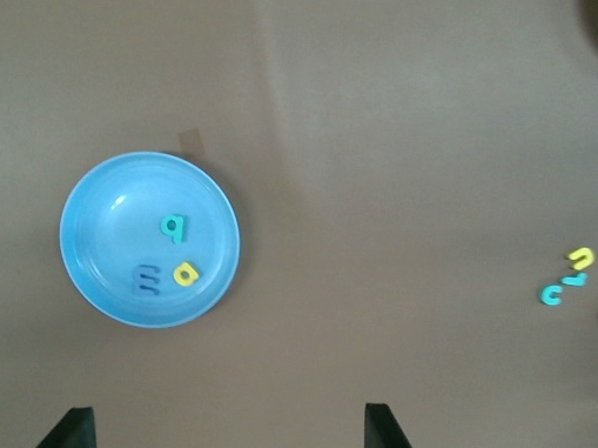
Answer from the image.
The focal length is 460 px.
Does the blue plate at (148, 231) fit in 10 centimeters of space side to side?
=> no
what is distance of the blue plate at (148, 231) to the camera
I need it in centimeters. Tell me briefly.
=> 52 centimeters.
